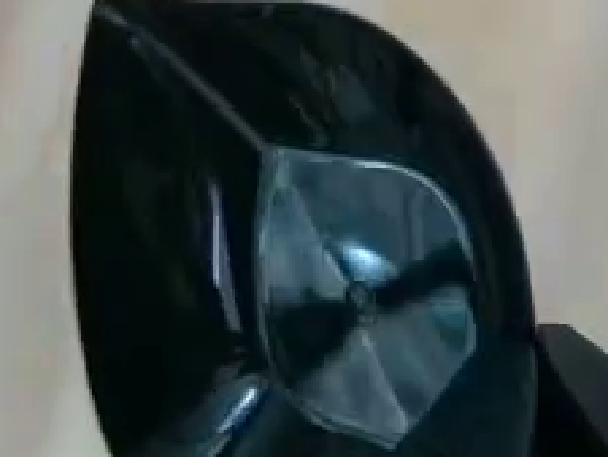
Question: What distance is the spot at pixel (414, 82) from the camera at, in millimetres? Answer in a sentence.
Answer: The depth of the spot at pixel (414, 82) is 116 mm.

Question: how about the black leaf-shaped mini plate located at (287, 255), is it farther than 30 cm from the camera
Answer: no

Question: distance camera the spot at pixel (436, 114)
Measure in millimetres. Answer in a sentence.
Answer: The distance between the lens and the spot at pixel (436, 114) is 115 mm.

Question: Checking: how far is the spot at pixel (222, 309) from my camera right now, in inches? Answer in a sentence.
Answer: Seen from the camera, the spot at pixel (222, 309) lies at a depth of 4.7 in.

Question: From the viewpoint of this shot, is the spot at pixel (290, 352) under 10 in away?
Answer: yes

